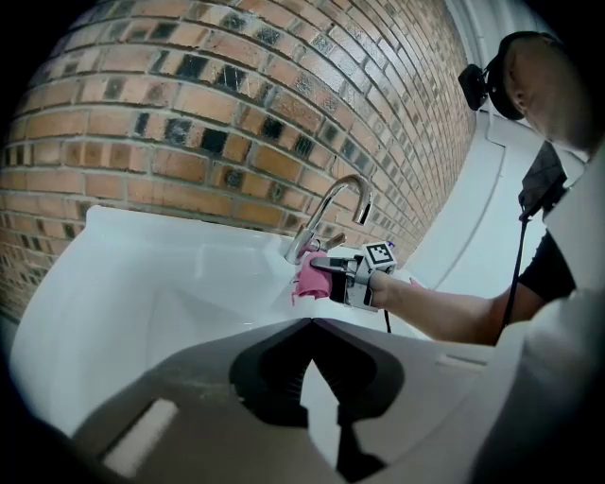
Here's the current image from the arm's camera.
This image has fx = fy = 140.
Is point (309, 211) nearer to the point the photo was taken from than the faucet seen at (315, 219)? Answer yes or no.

No

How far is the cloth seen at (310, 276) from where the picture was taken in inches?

12.6 in

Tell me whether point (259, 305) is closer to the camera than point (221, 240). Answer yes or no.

Yes

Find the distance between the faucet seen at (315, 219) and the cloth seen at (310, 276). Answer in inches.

5.3 in

